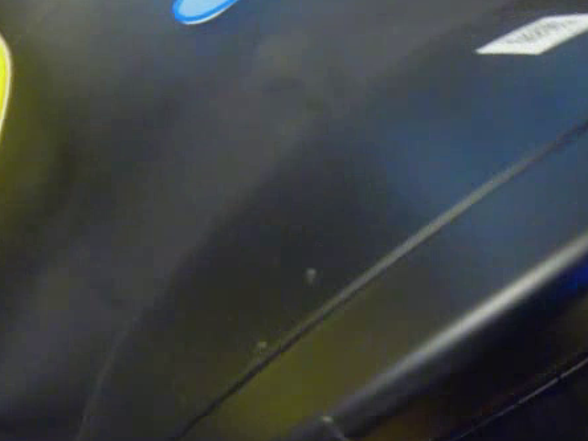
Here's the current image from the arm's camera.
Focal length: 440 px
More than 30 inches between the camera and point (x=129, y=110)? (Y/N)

N

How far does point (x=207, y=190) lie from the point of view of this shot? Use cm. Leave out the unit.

36.6

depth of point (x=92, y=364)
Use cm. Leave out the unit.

43.3

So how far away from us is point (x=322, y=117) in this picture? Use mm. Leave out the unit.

335

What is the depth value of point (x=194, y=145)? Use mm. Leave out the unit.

354

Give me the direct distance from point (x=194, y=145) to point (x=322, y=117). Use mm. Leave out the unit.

109

